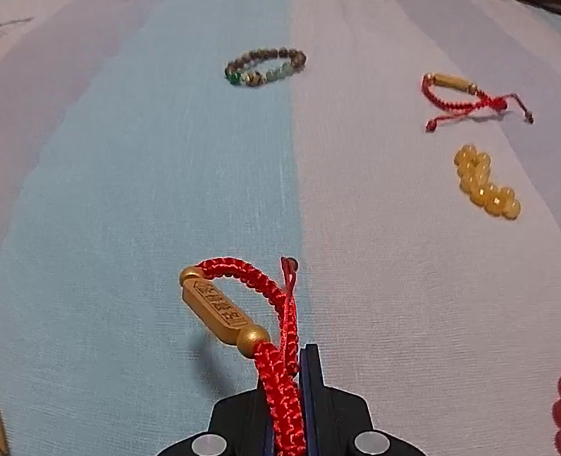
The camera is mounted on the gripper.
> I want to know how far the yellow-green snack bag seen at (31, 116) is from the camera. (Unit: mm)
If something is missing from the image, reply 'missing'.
missing
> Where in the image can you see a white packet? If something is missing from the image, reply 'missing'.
missing
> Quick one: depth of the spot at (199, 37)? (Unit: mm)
358 millimeters.
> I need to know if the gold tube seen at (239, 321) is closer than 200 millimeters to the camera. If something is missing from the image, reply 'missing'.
Yes.
